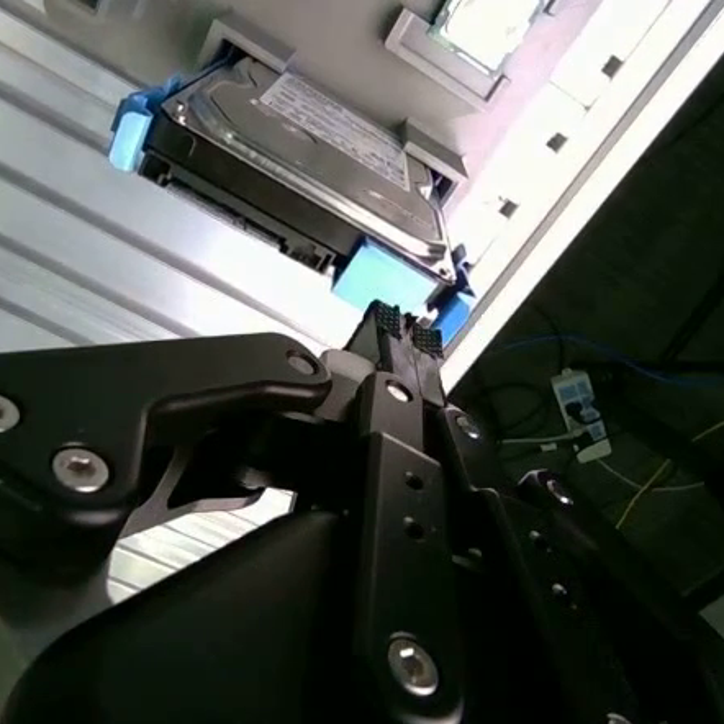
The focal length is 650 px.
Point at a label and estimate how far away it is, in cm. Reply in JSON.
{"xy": [290, 97], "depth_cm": 24.8}
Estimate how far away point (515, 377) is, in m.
1.35
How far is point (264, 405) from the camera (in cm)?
10.5
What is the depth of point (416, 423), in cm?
11.6
